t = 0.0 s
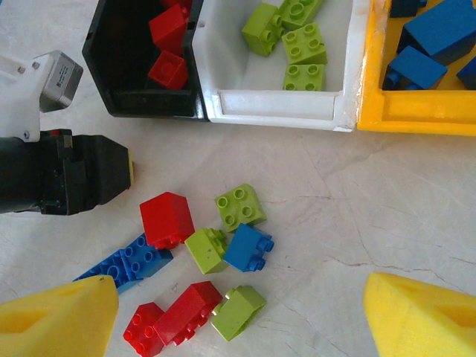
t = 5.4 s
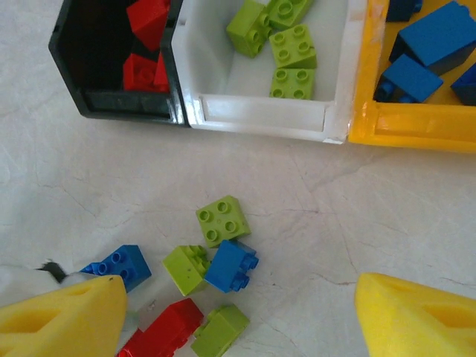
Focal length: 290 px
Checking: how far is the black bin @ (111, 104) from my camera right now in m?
0.260 m
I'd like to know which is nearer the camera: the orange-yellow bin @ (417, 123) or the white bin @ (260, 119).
the orange-yellow bin
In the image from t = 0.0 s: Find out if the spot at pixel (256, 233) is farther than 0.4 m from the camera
no
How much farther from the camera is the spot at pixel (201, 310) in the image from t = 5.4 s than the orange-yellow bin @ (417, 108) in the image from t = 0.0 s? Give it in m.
0.048 m
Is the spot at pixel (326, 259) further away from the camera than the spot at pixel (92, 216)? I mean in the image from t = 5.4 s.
no
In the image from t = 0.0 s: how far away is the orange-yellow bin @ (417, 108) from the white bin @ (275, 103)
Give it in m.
0.095 m
